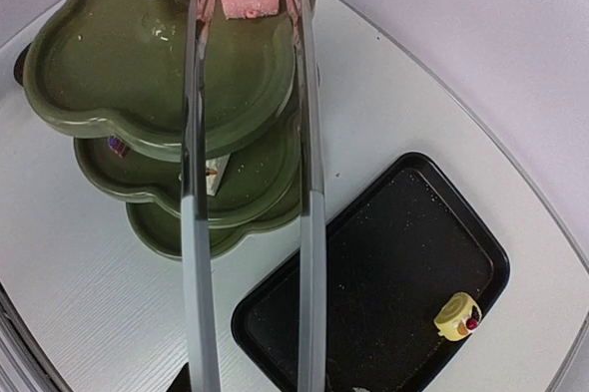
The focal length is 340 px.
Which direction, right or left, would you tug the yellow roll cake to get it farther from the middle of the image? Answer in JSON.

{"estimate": "right"}

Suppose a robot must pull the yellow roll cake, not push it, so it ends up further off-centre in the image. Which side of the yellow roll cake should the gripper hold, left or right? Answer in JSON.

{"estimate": "right"}

